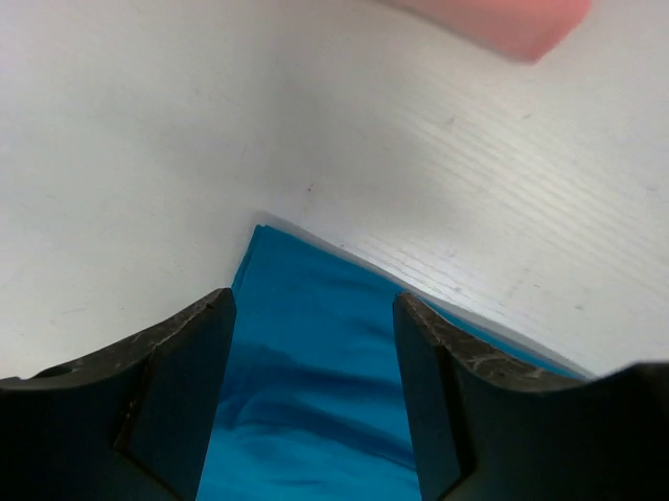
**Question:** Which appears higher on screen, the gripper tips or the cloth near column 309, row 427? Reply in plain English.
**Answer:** In the image, the gripper tips appear higher than the cloth near column 309, row 427.

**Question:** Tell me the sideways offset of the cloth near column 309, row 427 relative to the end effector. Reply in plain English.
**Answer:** About 0.4 cm left.

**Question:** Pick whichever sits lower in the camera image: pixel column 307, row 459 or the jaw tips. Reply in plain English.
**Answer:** Pixel column 307, row 459 is lower in the camera image.

